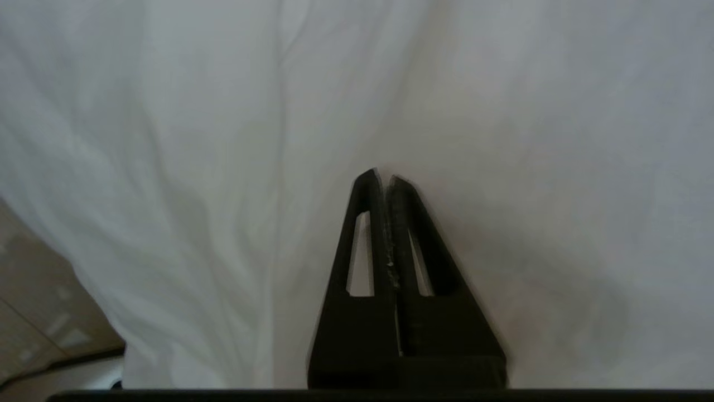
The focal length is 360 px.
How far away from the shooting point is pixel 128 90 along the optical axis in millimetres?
203

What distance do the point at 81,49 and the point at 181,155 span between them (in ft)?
0.312

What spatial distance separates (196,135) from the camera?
8.00 inches

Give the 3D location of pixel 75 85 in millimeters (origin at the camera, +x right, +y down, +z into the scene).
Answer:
(-173, -70, 218)

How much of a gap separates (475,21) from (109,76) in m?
0.205

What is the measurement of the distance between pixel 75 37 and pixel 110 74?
32mm

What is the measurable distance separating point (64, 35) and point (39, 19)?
0.016 m

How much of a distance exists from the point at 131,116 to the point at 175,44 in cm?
4.8

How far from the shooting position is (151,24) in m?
0.199

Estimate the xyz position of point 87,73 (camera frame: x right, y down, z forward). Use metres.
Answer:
(-0.163, -0.076, 0.215)

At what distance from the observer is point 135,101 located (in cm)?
20.2

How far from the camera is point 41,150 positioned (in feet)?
0.742

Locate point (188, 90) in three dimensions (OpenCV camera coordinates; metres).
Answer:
(-0.096, -0.062, 0.203)

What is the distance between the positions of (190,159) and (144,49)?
0.069m

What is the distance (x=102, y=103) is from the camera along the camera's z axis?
8.31 inches

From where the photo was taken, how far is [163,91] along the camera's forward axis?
0.204 metres

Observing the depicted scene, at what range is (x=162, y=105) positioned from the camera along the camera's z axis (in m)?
0.204

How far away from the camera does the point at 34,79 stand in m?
0.221
